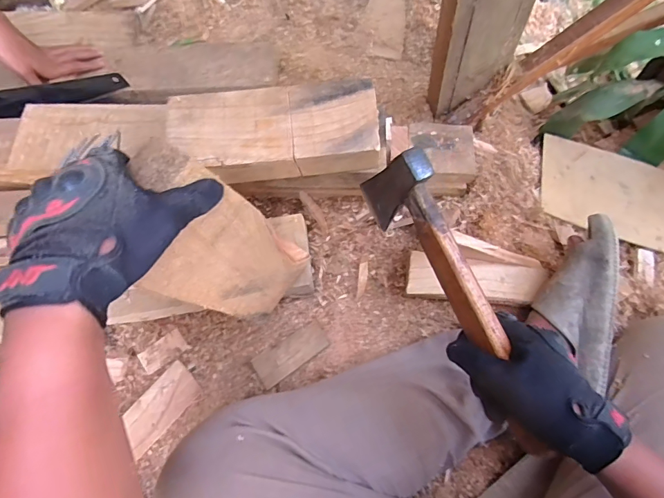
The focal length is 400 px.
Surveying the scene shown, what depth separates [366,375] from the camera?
51.3 centimetres

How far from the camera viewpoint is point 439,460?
1.541ft

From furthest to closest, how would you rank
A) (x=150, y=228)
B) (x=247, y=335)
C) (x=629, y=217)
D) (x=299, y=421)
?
(x=629, y=217) > (x=247, y=335) > (x=299, y=421) > (x=150, y=228)

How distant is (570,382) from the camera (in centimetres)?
33.8

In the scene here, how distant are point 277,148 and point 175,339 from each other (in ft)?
1.07

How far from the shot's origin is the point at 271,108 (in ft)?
1.85

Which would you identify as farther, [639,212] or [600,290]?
[639,212]

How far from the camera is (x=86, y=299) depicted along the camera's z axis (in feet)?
0.83

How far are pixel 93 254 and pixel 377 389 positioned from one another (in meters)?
0.35

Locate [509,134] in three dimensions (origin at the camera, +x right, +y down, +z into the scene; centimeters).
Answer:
(36.8, -23.6, 80.7)

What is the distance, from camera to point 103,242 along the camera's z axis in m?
0.27

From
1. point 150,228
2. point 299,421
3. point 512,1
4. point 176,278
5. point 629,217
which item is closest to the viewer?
point 150,228

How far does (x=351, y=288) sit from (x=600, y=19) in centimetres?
51.6

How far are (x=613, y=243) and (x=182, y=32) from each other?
2.934 ft

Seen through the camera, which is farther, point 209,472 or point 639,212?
point 639,212

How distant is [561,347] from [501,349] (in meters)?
0.05

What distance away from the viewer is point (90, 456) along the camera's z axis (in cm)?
24.1

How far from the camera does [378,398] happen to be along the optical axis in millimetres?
476

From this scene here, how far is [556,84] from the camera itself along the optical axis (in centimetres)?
106.8

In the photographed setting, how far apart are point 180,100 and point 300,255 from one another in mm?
275

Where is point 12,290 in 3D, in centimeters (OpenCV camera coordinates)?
(-18.3, 2.4, 24.5)

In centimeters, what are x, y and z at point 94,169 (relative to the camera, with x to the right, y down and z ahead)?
(-16.8, -5.6, 29.7)

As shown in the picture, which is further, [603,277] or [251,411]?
[603,277]
